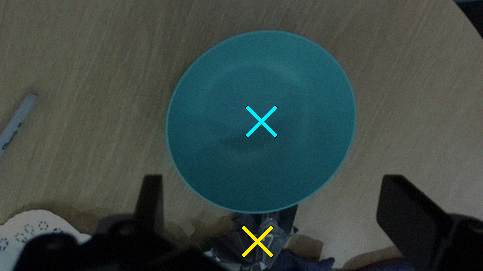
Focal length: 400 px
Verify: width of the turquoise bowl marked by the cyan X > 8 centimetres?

yes

